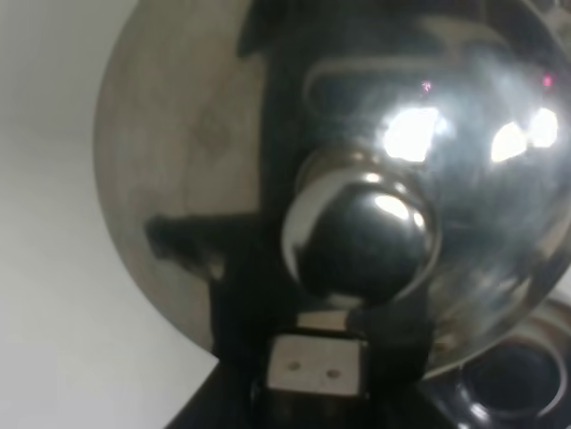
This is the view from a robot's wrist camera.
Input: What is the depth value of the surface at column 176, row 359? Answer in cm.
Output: Roughly 28.4 cm
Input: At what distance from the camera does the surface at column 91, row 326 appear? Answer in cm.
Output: Roughly 28.9 cm
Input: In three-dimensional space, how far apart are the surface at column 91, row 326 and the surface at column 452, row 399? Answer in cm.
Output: Roughly 18.5 cm
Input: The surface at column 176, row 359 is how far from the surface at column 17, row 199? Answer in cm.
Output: Roughly 11.3 cm
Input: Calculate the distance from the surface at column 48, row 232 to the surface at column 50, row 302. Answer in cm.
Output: Roughly 3.9 cm
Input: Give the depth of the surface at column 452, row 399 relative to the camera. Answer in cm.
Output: Roughly 24.9 cm
